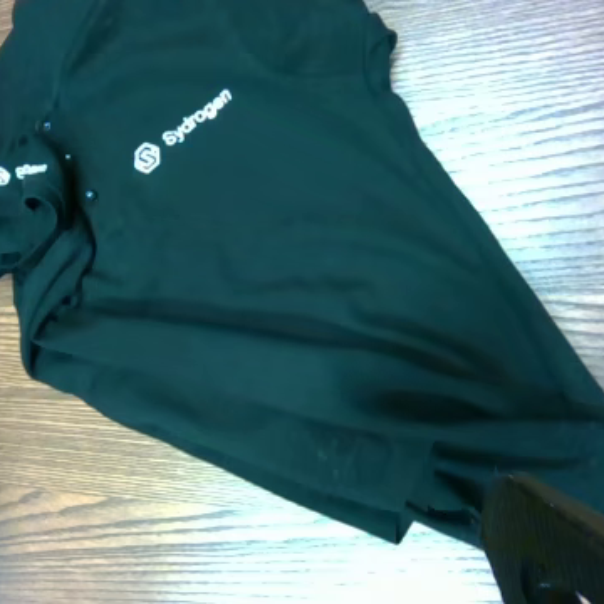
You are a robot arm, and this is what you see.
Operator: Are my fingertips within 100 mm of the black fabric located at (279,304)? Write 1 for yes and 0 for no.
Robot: 0
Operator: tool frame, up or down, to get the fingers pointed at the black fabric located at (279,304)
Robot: down
